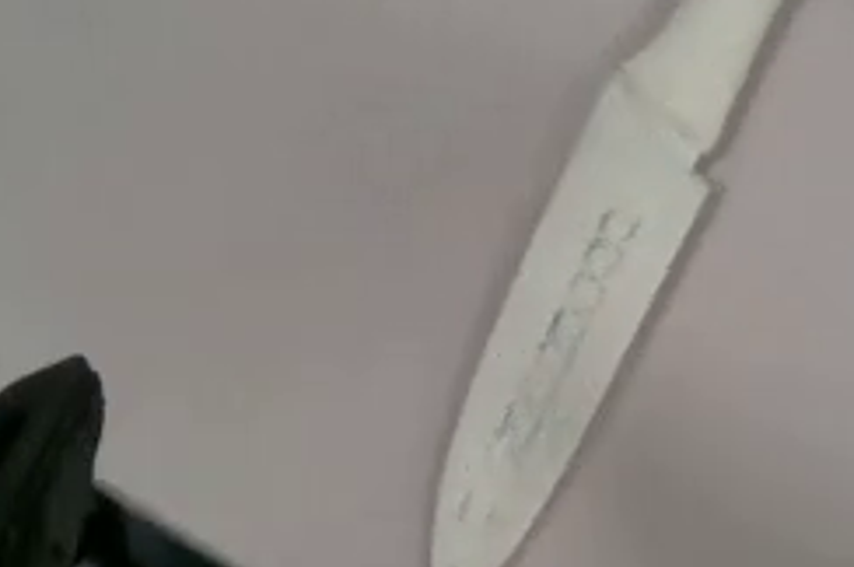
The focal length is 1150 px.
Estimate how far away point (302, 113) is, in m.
0.217
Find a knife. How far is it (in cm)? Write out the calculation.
Pixel: (628, 197)
Opposite edges: (567, 161), (692, 223)
Apparent size = sqrt((692 - 567)^2 + (223 - 161)^2) = 140 px
True size ≈ 2.5 cm
Depth = focal length * true size / apparent size = 1150 * 2.5 / 140 = 20.5 cm
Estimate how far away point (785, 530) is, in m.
0.210
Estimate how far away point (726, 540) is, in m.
0.212
